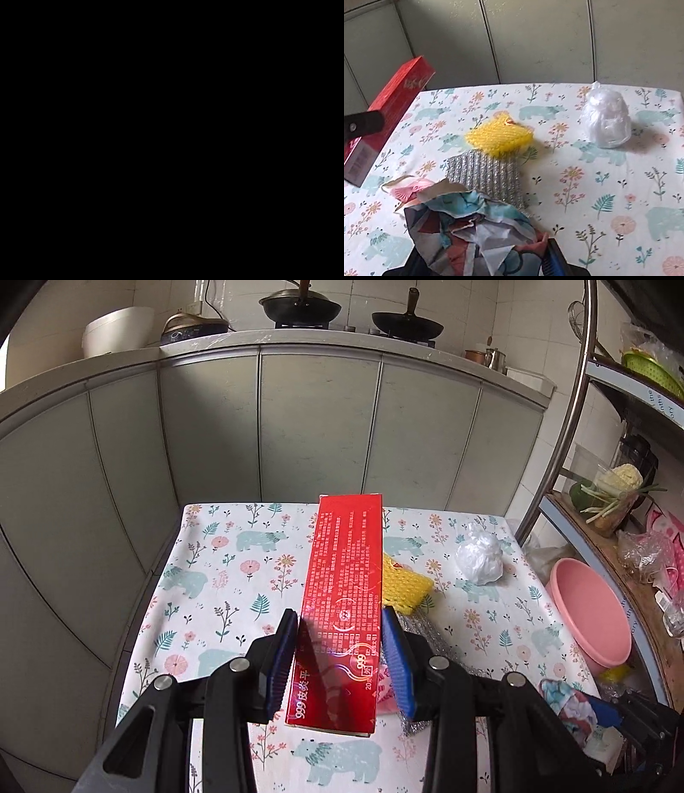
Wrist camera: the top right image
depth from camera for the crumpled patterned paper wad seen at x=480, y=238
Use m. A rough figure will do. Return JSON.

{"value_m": 0.10}

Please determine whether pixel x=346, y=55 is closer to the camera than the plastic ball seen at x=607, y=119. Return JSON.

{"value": false}

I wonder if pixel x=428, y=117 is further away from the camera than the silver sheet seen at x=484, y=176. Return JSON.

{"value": true}

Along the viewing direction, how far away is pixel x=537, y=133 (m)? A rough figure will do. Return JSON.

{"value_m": 0.33}

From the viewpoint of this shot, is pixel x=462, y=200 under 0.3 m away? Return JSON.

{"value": true}

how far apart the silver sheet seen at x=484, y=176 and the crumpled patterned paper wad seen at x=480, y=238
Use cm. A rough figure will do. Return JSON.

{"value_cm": 17}

